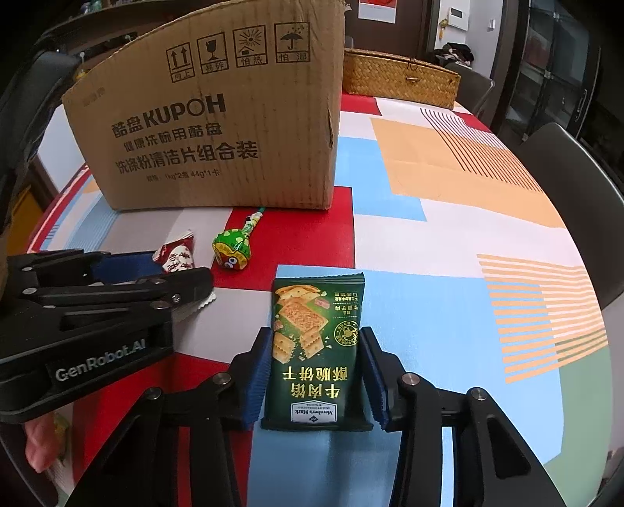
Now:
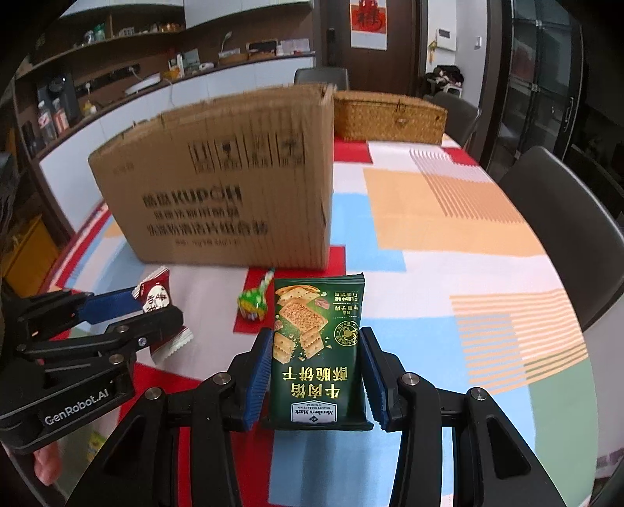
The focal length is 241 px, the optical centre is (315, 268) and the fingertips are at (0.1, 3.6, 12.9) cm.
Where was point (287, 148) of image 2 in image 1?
[288, 41]
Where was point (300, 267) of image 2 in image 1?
[296, 206]
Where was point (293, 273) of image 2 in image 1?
[287, 215]
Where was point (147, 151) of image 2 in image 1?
[119, 68]
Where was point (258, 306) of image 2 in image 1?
[237, 249]
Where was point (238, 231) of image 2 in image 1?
[219, 157]
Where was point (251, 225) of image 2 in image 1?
[235, 146]
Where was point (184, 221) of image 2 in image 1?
[156, 149]
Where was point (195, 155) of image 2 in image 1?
[173, 60]
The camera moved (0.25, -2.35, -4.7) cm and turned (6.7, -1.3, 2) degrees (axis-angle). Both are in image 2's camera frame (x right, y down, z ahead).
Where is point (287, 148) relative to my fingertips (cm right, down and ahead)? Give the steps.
Same point in image 1: (288, 41)
Lens distortion: too large to triangulate
Depth by eye ≈ 13.4 cm
Right of the camera ≈ -1.7 cm
Down from the camera ≈ -7.4 cm
From the fingertips = (right, down, depth) - fingertips = (-1.7, -7.4, 13.4) - (0.1, 3.6, 12.9) = (-1.8, -11.0, 0.5) cm
Between the fingers? no
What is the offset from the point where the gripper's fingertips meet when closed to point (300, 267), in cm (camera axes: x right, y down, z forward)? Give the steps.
Same point in image 1: (296, 206)
Lens distortion: small
Without the rotation = (296, 206) rotated by (-6.7, 1.3, -2) degrees = (300, 236)
Parallax in y = 236 - 267 = -31 px
Pixels from centre = 236 - 268 = -32 px
Depth = (focal length * move down - pixels from centre * move ahead) / parallax = (241 * (-2.35) - (-32) * (-4.7)) / (-31) = (-566.35 - 150.4) / (-31) = -716.75 / (-31) = 23.1 cm
Right of the camera = (x - centre x) * depth / focal length = (300 - 315) * 23.1 / 241 = -1.4 cm
Down from the camera = (y - centre y) * depth / focal length = (267 - 268) * 23.1 / 241 = -0.1 cm
From the fingertips = (right, down, depth) - fingertips = (-1.4, -0.1, 23.1) - (0.1, 3.6, 12.9) = (-1.5, -3.7, 10.2) cm
Between the fingers? no
